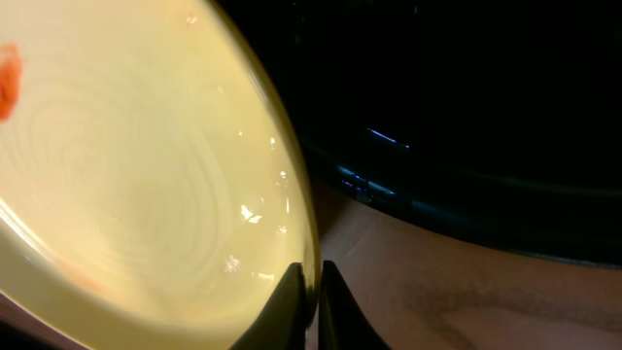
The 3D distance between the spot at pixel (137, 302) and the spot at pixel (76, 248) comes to 4 cm.
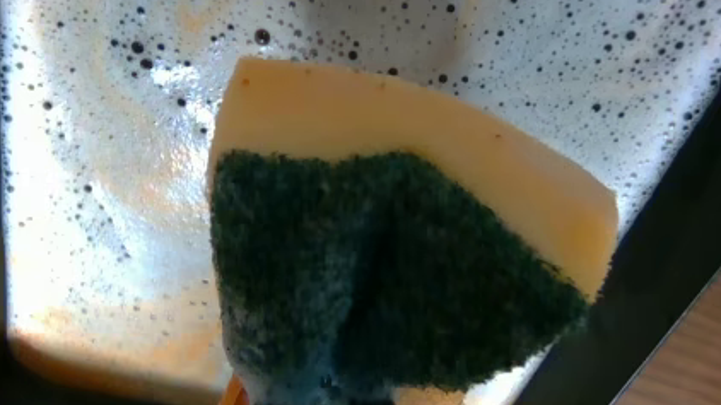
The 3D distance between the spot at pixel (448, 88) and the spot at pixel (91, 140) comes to 10 cm.
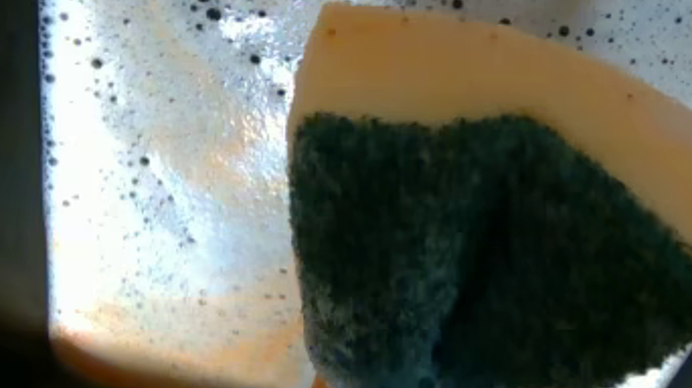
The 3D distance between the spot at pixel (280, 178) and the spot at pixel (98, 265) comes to 6 cm.
